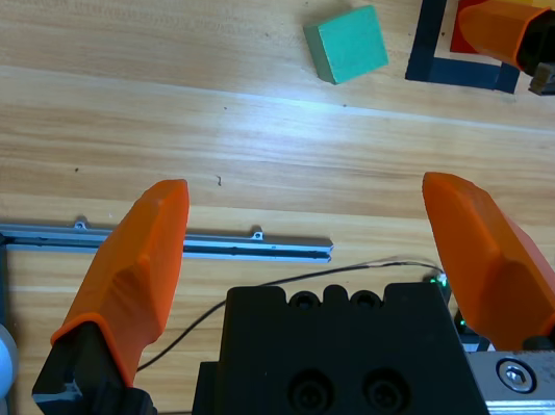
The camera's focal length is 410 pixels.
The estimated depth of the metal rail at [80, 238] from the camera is 30 centimetres.
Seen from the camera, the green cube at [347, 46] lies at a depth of 27 centimetres.
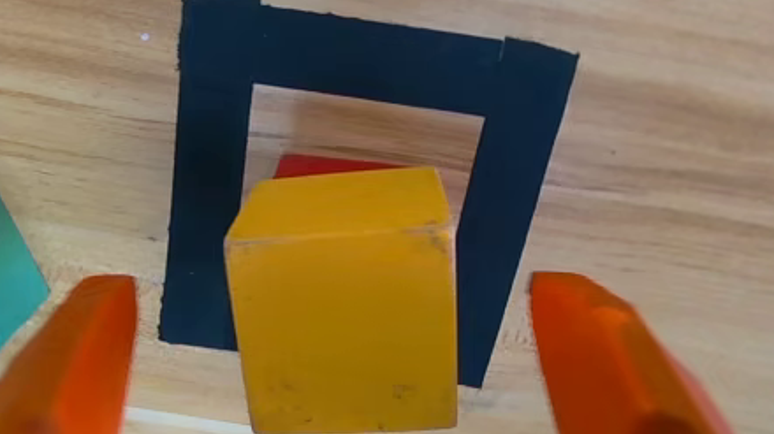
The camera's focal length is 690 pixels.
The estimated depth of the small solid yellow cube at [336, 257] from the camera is 12 centimetres.
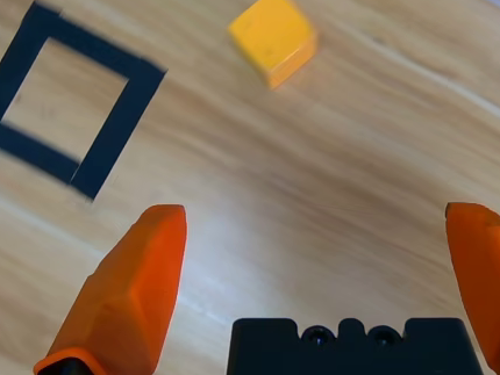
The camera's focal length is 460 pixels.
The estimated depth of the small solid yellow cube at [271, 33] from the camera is 27 centimetres.
